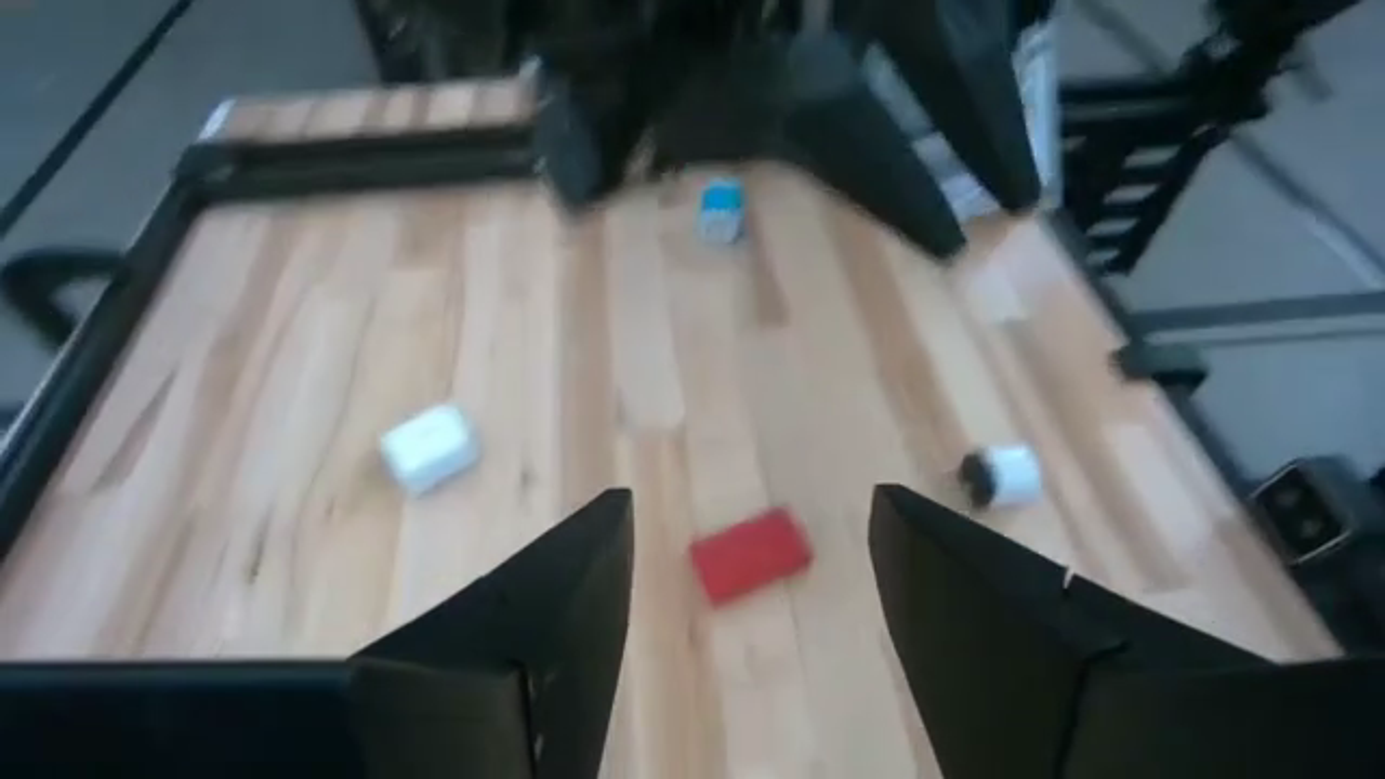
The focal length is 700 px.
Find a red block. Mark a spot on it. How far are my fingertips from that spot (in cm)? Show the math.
Where the fingertips would meet: pixel (762, 519), depth: about 11.0 cm
Red block: pixel (758, 550), depth: about 38.5 cm
Ahead = object depth - fingertip depth = 38.5 - 11.0 = 27.5 cm
Right of the fingertips: about 2.4 cm
Down from the fingertips: about 6.5 cm
Total distance = sqrt(ahead^2 + right^2 + down^2) = sqrt(27.5^2 + 2.4^2 + 6.5^2) = 28.4 cm
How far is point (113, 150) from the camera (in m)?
2.229
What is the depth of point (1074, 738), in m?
0.059
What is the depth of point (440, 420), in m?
0.432
